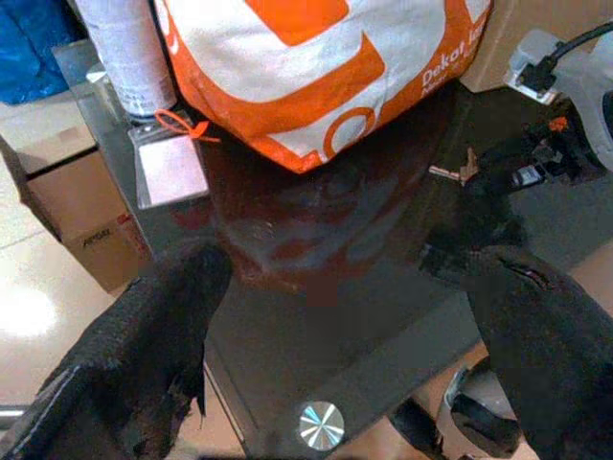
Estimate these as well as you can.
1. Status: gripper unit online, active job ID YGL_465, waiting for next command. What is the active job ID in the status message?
YGL_465
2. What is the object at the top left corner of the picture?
It is something blue and shiny that looks like a plastic bag.
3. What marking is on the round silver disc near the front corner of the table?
It has shiny streaks radiating out from its centre.
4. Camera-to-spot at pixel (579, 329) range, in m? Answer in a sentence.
I'd say 0.065 metres.
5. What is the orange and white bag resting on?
The bag is resting on a dark, glossy table.
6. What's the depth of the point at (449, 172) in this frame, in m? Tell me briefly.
Estimated at 0.372 metres.
